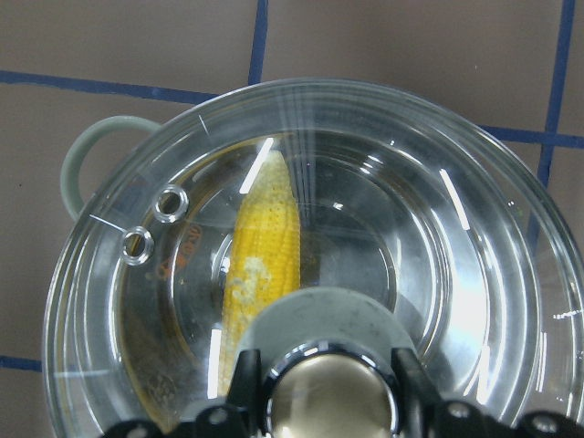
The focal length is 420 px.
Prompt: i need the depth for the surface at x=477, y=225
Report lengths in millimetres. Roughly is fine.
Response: Approximately 227 mm.

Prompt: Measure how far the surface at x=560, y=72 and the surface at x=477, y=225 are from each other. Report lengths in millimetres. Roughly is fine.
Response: They're about 198 mm apart.

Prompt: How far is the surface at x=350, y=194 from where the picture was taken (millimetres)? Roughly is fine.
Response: Looks like 284 mm.

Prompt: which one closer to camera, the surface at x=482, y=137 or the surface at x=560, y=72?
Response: That would be the surface at x=482, y=137.

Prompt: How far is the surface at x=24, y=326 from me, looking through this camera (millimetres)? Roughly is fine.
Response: 358 mm, roughly.

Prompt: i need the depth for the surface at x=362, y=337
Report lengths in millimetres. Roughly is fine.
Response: Estimated at 156 mm.

